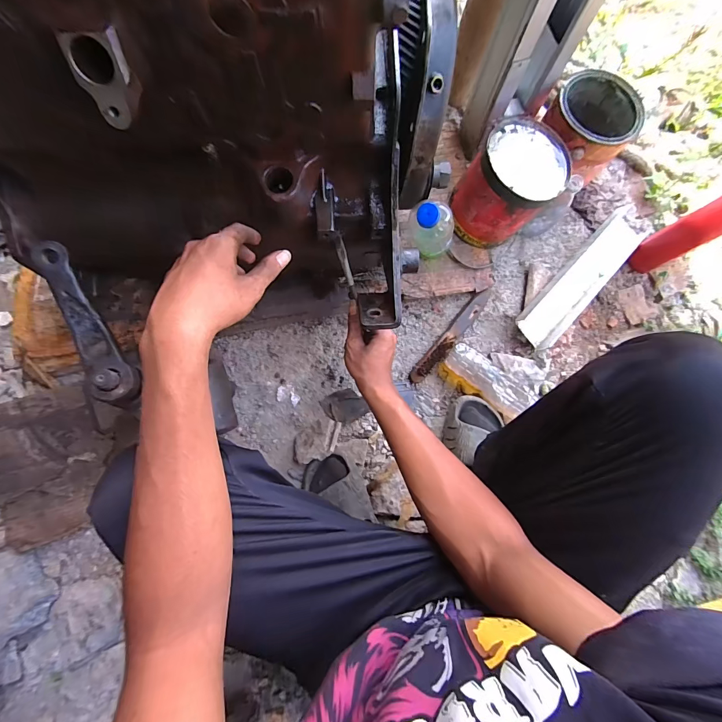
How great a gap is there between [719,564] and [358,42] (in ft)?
3.083

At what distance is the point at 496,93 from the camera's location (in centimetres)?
57.5

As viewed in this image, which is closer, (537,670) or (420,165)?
(537,670)

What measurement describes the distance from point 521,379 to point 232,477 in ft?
1.788

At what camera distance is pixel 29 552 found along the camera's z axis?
55.2cm

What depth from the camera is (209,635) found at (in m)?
0.266

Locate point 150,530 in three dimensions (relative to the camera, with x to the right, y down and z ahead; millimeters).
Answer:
(-155, 125, 255)

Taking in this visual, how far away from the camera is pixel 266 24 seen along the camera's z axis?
0.245 metres

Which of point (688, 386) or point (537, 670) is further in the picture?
point (688, 386)

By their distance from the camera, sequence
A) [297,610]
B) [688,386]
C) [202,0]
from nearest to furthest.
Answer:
[202,0] < [688,386] < [297,610]

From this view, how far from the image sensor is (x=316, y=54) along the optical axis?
0.890ft

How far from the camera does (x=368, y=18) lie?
0.247 m

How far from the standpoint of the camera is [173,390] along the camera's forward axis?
0.258 meters

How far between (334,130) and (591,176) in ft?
1.786

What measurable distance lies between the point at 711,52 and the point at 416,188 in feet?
4.610

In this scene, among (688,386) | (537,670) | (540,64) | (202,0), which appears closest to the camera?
(537,670)

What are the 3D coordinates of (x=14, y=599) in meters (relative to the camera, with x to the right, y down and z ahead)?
(-0.521, 0.358, 0.520)

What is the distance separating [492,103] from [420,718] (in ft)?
2.575

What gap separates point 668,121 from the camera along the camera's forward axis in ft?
3.176

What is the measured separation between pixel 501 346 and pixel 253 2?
0.634 metres

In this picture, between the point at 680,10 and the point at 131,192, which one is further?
the point at 680,10

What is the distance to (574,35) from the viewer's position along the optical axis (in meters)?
0.500

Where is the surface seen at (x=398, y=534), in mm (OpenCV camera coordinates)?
(45, 206, 411)
